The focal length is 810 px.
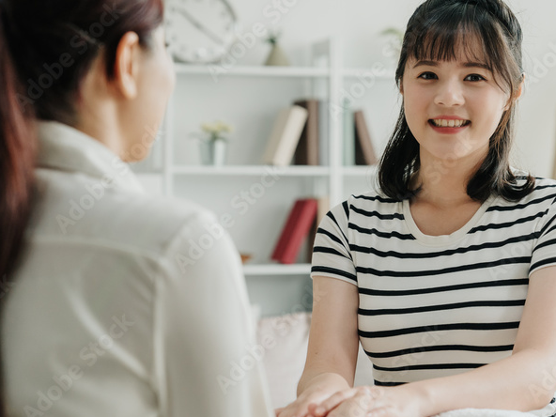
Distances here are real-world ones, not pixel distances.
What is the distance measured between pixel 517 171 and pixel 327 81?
90.4 inches

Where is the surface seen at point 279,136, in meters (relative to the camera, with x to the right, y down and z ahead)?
(0.01, -0.32, 3.59)

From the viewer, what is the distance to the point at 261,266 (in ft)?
11.6

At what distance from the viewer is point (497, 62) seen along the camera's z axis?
135 cm

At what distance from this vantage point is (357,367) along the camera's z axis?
4.82 ft

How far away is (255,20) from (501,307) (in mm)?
2751

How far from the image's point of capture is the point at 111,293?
67 cm

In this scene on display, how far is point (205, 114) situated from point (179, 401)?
3.15 metres

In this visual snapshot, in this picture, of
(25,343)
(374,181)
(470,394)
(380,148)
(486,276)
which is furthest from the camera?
(380,148)

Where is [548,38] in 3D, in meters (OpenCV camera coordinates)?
(1.35, -0.85, 3.95)

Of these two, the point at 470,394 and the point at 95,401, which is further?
the point at 470,394

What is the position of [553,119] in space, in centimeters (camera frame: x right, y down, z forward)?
(137, -44, 394)

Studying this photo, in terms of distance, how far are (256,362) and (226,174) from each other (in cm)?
306

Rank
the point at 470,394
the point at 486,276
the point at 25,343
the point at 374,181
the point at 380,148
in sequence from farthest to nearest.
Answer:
1. the point at 380,148
2. the point at 374,181
3. the point at 486,276
4. the point at 470,394
5. the point at 25,343

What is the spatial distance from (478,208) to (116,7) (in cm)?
85

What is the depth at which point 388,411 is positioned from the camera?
1008mm

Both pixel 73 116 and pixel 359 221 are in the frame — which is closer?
pixel 73 116

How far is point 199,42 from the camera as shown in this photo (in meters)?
3.66

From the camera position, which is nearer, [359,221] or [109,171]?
[109,171]

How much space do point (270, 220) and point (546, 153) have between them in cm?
141

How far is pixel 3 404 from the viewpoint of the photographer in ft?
2.20

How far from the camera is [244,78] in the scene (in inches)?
149

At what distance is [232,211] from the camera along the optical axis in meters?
3.78
